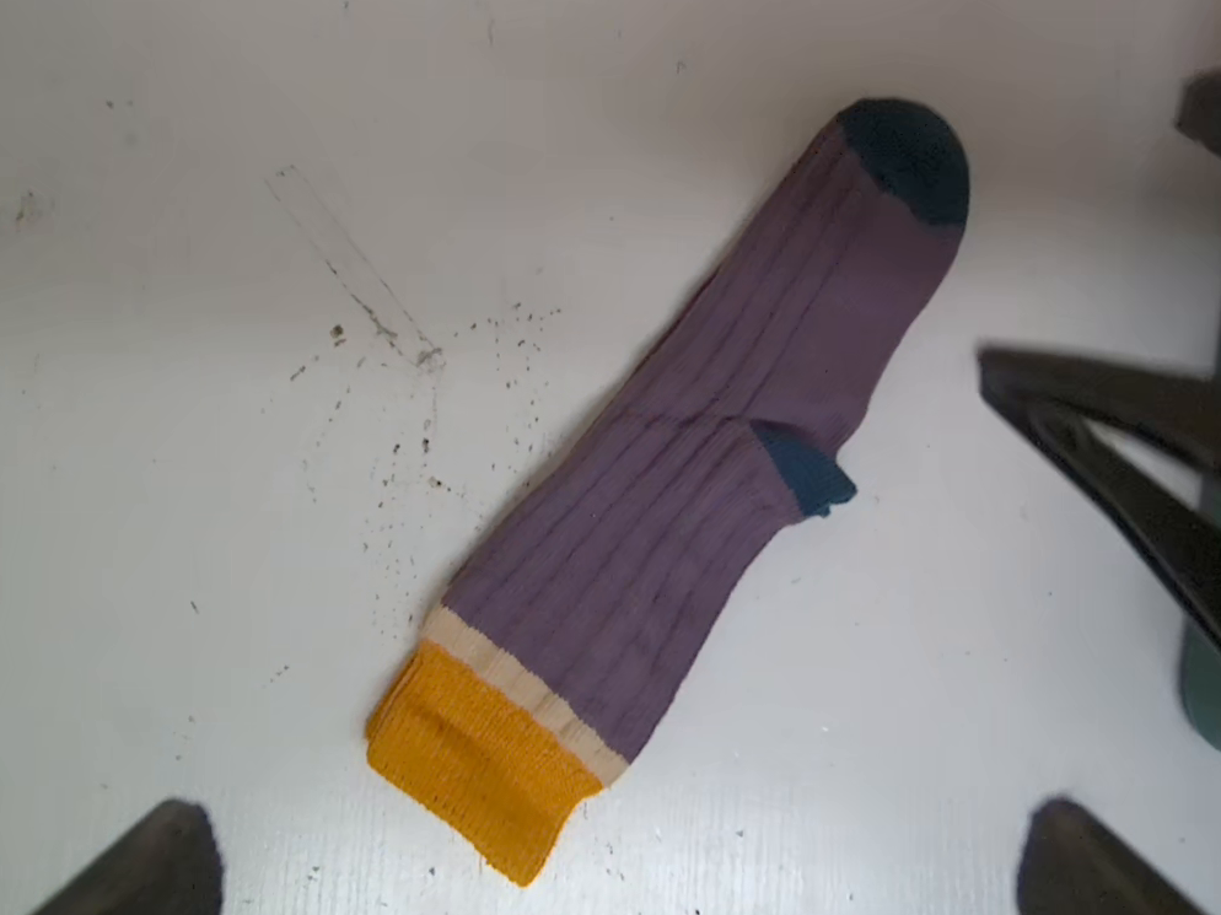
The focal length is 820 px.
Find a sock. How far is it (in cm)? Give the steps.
Position in the image: (563, 636)
Opposite edges: (428, 807), (965, 158)
Apparent size = √((965 − 428)² + (807 − 158)²) = 842 px
Physical size ≈ 33.0 cm
Depth = focal length × physical size / apparent size = 820 × 33.0 / 842 = 32.1 cm
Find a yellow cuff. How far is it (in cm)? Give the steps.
Position in the image: (464, 748)
Opposite edges: (388, 692), (559, 829)
Apparent size = √((559 − 388)² + (829 − 692)²) = 219 px
Physical size ≈ 7.6 cm
Depth = focal length × physical size / apparent size = 820 × 7.6 / 219 = 28.5 cm
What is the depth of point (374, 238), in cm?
30.9
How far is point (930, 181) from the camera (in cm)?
36.6
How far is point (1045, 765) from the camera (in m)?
0.349
